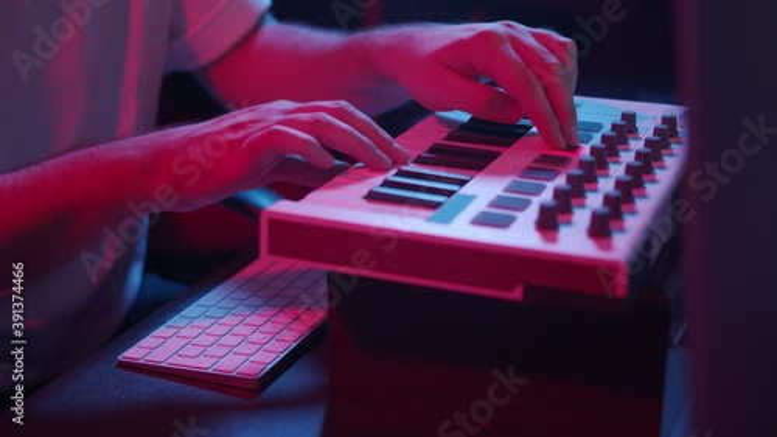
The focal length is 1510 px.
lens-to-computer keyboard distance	1.08 metres
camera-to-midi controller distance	0.94 metres
